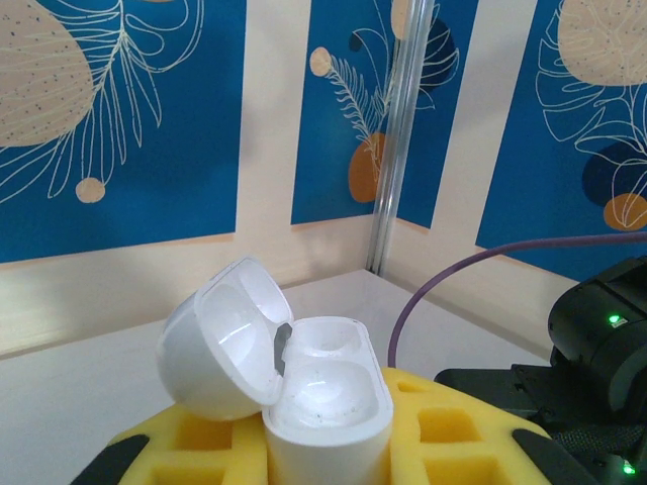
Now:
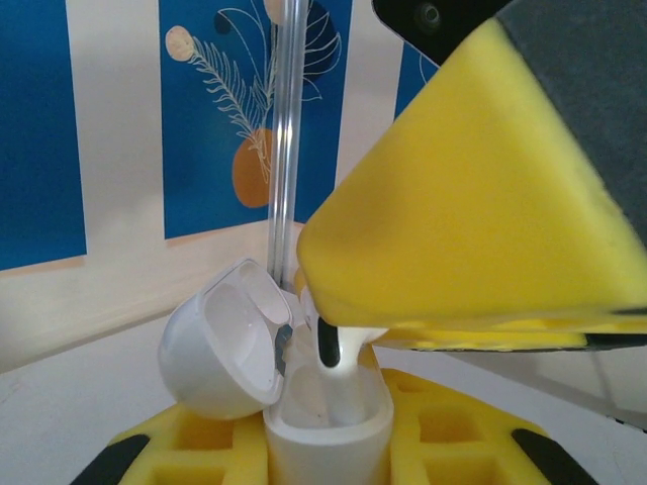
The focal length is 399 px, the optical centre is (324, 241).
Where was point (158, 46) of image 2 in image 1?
[304, 65]
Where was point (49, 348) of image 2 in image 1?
hidden
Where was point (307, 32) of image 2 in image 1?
[427, 47]
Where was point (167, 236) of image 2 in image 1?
[292, 223]
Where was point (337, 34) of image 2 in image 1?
[456, 50]
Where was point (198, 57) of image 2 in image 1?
[333, 72]
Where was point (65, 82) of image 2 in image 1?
[236, 96]
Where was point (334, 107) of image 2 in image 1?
[446, 117]
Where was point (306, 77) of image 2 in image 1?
[422, 87]
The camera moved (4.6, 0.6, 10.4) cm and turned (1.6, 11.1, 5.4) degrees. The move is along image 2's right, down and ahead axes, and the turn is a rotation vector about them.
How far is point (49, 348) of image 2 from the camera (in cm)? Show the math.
Match in image 1: hidden, so can't triangulate
Depth by eye ≈ 55.1 cm
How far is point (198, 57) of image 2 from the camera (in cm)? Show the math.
Match in image 1: (333, 72)
Lens distortion: small
Without the rotation = (333, 72) rotated by (-1.6, -11.1, -5.4) degrees = (240, 86)
Shift in x = 240 − 198 = 42 px
Pixels from centre = 240 − 324 = -84 px
Depth = (focal length × move right − pixels from centre × move ahead) / shift = (399 × 4.6 − (-84) × 10.4) / 42 = (1835.4 − (-873.6)) / 42 = 2709 / 42 = 64.5 cm
